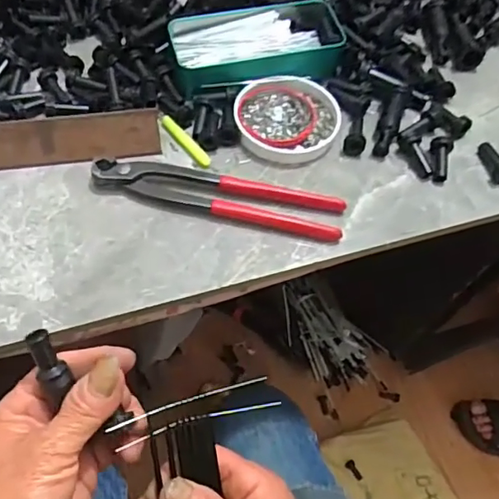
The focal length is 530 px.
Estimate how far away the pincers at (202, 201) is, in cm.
42.1
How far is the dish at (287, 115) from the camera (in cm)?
46.2
